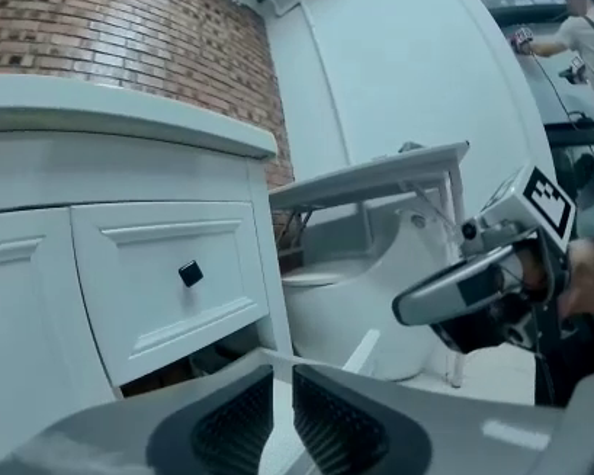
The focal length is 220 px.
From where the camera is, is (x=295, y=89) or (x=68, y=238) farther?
(x=295, y=89)

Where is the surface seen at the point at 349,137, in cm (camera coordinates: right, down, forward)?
(30.4, -57.3, 120.4)

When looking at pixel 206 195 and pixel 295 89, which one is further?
pixel 295 89

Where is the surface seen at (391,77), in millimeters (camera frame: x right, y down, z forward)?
(538, -888, 1052)

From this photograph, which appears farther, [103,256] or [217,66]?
[217,66]

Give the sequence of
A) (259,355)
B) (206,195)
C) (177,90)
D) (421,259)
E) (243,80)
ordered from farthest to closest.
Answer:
(243,80), (177,90), (421,259), (259,355), (206,195)

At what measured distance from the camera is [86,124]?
17.6 cm

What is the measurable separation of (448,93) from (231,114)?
1118mm

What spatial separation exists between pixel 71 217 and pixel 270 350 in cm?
40.0

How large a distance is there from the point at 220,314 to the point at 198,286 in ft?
0.190

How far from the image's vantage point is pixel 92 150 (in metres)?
0.192

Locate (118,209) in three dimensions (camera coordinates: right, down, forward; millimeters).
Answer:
(-213, -37, 215)

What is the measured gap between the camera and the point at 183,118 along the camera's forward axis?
266mm

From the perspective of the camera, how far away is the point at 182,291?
27.3cm

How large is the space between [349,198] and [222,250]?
705mm

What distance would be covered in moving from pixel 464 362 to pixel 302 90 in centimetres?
160.4

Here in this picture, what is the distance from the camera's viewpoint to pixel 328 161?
1.276m

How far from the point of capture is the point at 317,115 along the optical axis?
1276mm

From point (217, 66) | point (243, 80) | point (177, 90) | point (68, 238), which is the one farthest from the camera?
point (243, 80)

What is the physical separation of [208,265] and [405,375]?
770 millimetres

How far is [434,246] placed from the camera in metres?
0.642

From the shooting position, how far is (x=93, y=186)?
19.3cm

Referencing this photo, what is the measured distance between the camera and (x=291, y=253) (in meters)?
1.187
